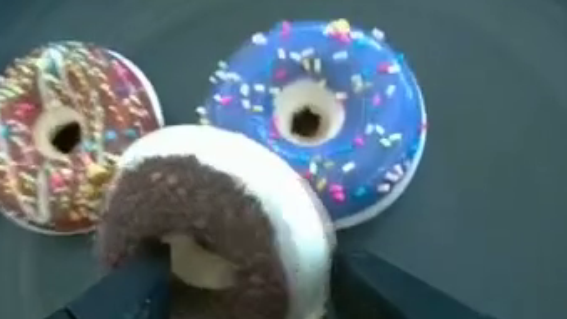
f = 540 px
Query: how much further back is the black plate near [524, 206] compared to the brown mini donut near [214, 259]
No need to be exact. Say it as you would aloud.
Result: three centimetres
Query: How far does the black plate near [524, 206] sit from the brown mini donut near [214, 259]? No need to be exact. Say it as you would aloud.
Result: seven centimetres
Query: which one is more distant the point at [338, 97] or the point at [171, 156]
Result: the point at [338, 97]
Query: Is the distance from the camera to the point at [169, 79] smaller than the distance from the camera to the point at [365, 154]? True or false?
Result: false
